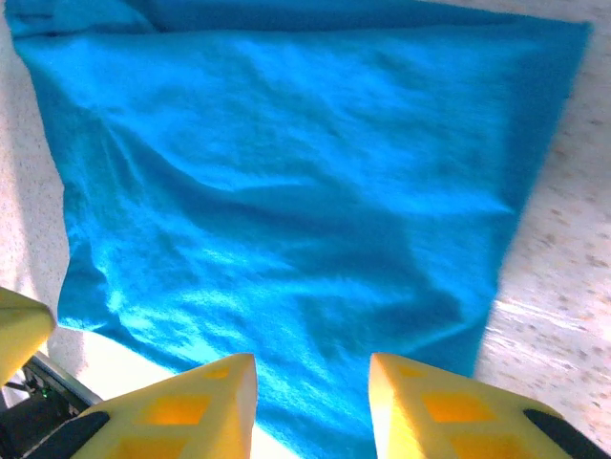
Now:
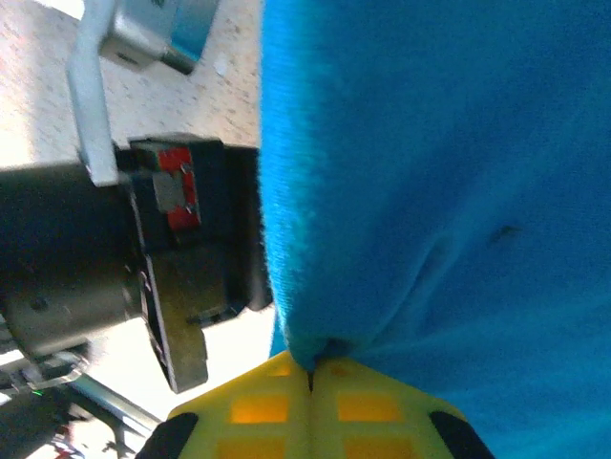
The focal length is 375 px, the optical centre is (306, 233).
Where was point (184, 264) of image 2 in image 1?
out of view
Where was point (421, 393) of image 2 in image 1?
on the gripper
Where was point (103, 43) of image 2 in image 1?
moved
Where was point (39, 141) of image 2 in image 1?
[21, 201]
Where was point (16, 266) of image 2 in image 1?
moved
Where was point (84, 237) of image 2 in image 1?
out of view
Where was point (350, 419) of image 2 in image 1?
on the gripper
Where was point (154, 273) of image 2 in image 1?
out of view
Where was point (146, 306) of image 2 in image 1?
out of view
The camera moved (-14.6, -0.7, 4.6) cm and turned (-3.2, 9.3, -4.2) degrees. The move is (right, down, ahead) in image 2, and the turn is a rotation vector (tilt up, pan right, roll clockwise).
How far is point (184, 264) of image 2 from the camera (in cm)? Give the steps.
In image 1: out of view, so can't triangulate
Depth ≈ 9.5 cm
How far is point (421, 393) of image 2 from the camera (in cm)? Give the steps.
In image 1: it moves with the camera, so can't triangulate
Depth ≈ 6.9 cm
